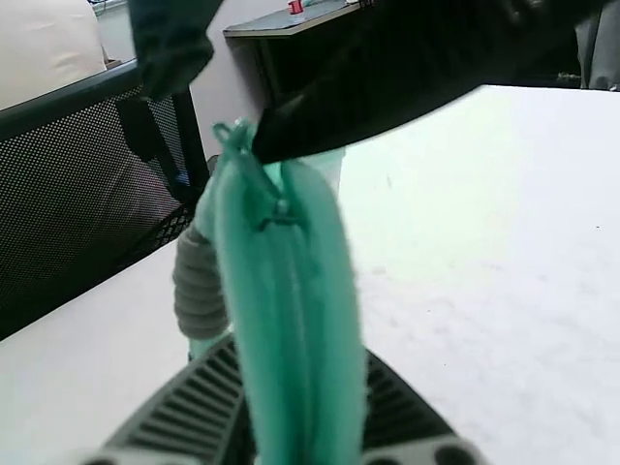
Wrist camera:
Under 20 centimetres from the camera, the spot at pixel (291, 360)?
yes

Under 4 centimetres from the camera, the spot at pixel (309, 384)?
no

